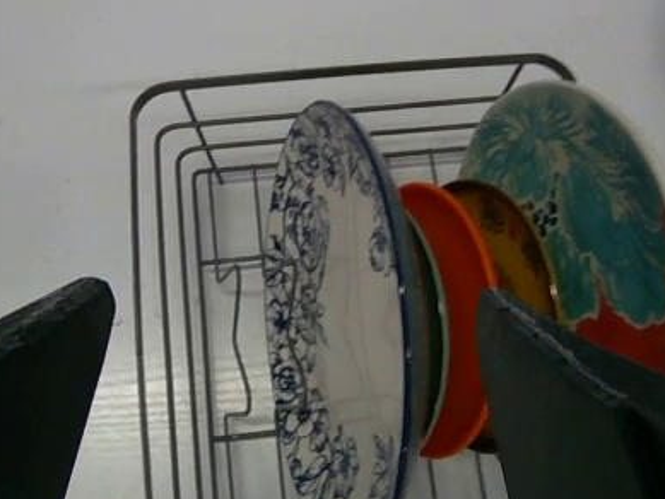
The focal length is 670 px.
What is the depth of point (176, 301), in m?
0.44
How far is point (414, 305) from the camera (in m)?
0.23
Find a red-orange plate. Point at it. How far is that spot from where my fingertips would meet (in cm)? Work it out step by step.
Where the fingertips would meet: pixel (288, 298), depth ≈ 14.9 cm
Red-orange plate: pixel (462, 255), depth ≈ 32.5 cm
Ahead = object depth - fingertip depth = 32.5 - 14.9 = 17.6 cm
Right of the fingertips ≈ 7.7 cm
Down from the fingertips ≈ -0.1 cm
Distance = √(ahead² + right² + down²) = √(17.6² + 7.7² + (-0.1)²) = 19.2 cm
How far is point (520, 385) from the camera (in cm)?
11.6
